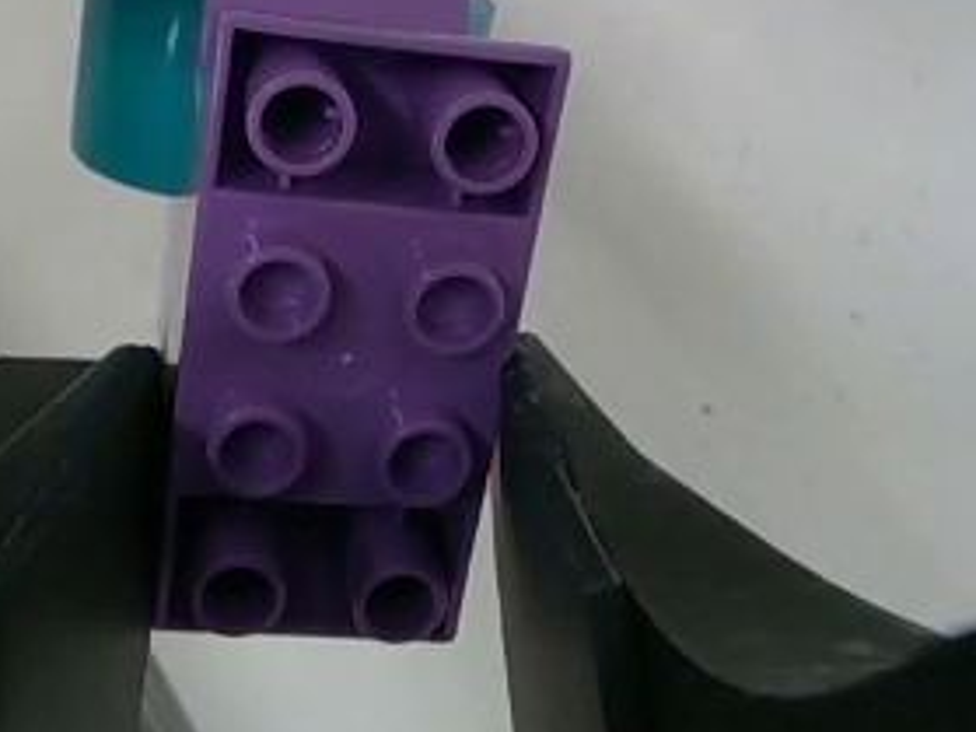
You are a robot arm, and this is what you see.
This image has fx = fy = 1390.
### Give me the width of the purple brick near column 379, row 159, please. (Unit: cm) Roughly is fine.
3 centimetres

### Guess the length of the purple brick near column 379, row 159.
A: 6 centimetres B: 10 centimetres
A

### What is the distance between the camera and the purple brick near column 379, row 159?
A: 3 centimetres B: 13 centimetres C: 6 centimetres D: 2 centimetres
B

